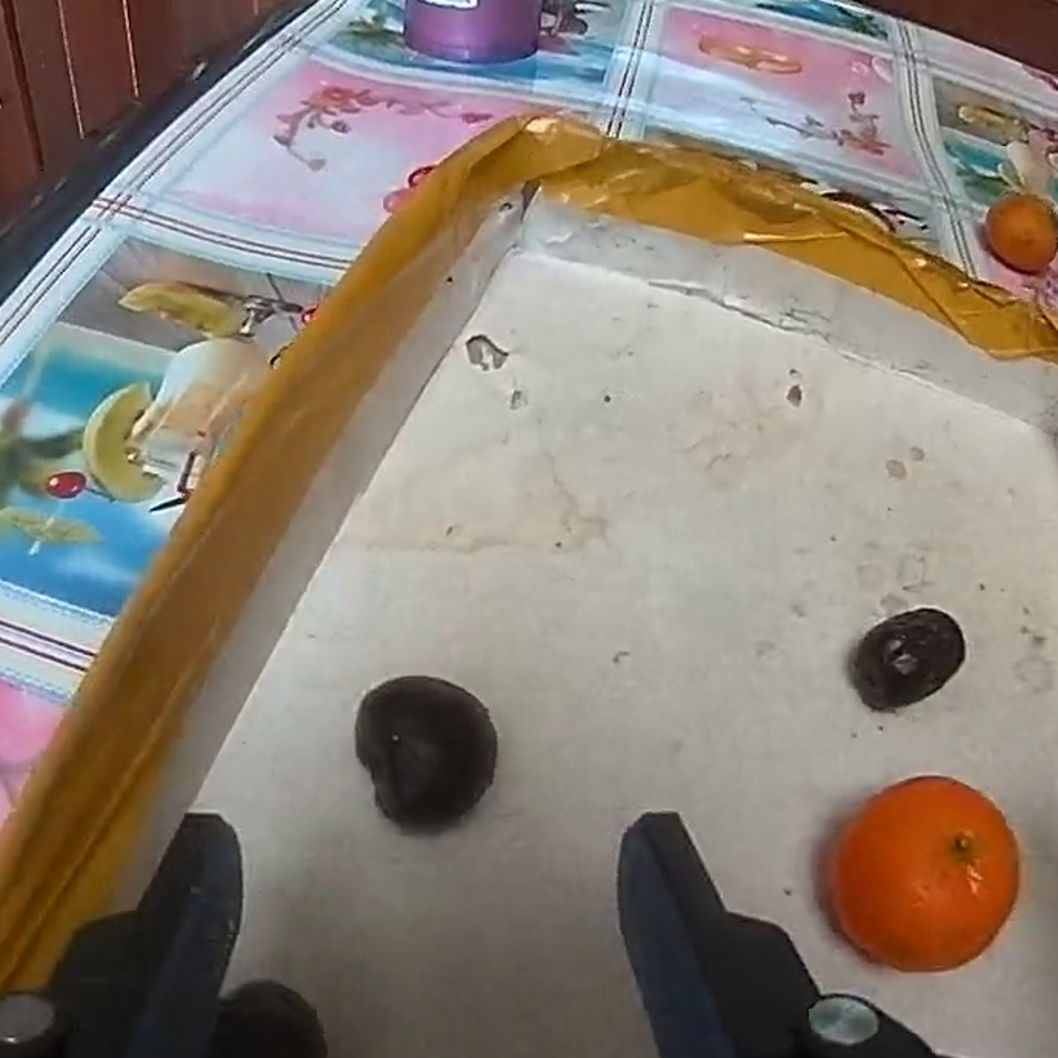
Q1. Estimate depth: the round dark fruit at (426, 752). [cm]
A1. 15.2 centimetres

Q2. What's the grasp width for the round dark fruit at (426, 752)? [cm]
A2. 2.3 centimetres

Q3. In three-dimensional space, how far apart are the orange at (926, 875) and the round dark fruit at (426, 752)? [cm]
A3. 8.6 centimetres

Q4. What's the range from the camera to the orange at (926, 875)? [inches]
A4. 5.3 inches

